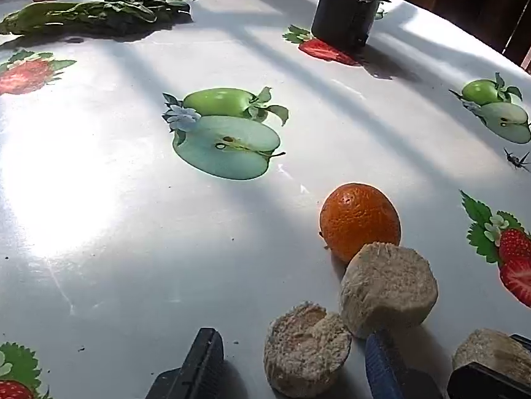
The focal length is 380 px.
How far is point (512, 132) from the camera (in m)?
0.30
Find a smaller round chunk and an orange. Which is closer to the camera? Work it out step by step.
Smaller round chunk: pixel (306, 349), depth ≈ 11.2 cm
Orange: pixel (361, 222), depth ≈ 14.6 cm
Depths: 11.2 < 14.6
Closer to the camera: smaller round chunk
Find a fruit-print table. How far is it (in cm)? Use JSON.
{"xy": [81, 226], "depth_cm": 14.4}
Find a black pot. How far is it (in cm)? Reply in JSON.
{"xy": [344, 16], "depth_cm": 30.8}
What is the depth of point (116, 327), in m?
0.12
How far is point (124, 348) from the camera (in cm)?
11.8
